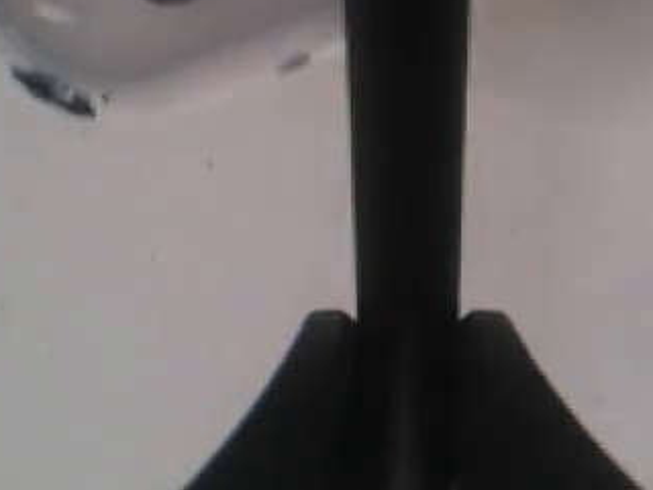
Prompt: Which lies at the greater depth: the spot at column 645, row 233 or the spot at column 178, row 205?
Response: the spot at column 178, row 205

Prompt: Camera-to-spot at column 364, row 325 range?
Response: 11.1 centimeters

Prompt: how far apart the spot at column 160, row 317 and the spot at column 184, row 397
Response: 2.1 centimeters

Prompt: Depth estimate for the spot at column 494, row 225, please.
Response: 17.4 centimeters

